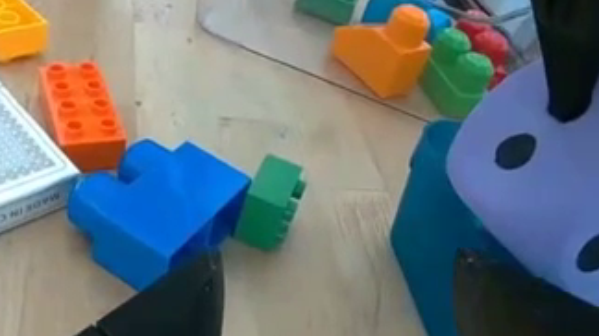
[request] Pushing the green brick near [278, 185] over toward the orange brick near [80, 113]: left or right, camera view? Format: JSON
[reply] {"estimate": "left"}
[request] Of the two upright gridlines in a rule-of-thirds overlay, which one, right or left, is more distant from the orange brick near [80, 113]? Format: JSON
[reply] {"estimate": "right"}
